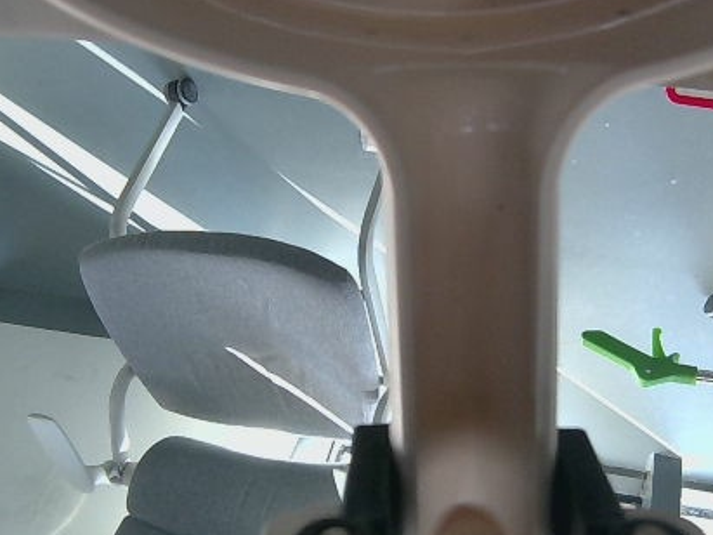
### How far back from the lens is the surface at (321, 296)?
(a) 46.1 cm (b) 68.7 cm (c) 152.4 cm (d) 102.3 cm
(d)

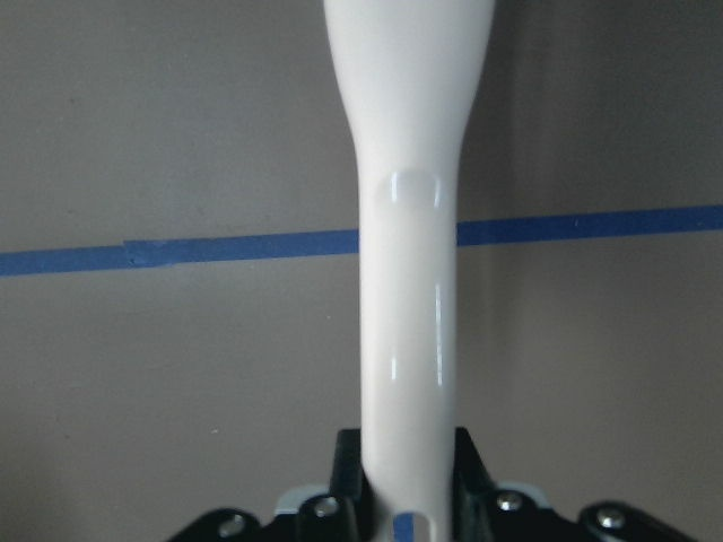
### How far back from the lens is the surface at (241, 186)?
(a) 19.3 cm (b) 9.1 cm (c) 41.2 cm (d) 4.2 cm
(a)

